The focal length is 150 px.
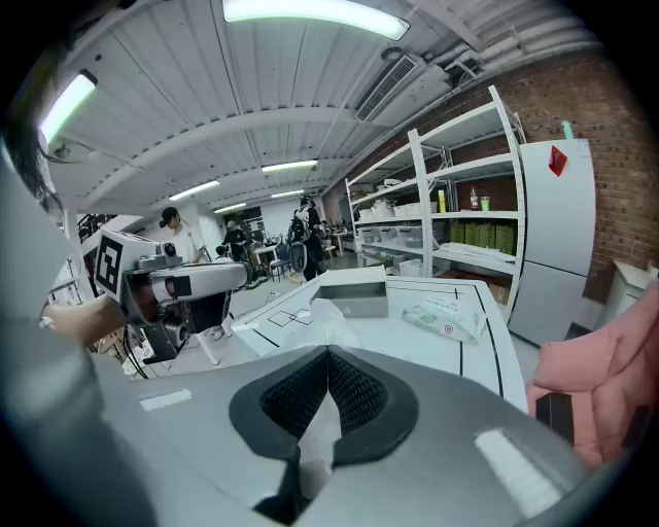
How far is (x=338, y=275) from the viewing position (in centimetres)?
63.4

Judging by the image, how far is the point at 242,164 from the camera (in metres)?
2.97

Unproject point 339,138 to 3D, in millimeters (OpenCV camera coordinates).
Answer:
(232, -2818, 2803)

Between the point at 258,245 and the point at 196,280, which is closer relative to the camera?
the point at 196,280

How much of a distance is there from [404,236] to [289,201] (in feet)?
16.02

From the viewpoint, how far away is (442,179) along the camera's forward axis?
4.984 feet

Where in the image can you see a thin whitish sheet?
[331, 321]

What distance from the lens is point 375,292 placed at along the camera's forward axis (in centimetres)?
54.2

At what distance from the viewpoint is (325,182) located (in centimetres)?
529.3

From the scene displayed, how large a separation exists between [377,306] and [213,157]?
12.599 feet

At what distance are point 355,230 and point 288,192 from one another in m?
3.16

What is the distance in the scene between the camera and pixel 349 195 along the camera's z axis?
3256 millimetres

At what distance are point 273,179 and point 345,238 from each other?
305.5 cm

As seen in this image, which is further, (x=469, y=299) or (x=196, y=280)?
(x=469, y=299)

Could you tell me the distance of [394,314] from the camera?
17.34 inches

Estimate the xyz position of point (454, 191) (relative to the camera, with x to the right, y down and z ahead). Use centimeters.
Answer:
(164.1, -99.3, 158.2)

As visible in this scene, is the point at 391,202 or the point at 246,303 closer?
the point at 391,202

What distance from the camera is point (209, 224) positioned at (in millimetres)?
4866
